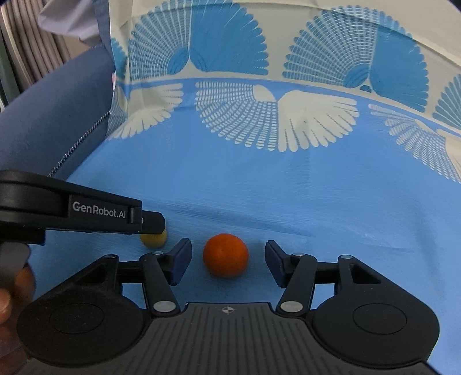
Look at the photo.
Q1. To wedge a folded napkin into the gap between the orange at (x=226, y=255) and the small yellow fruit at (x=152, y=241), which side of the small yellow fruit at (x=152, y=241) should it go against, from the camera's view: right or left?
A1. right

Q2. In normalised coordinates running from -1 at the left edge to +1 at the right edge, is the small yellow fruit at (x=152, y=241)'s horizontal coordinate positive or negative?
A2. negative

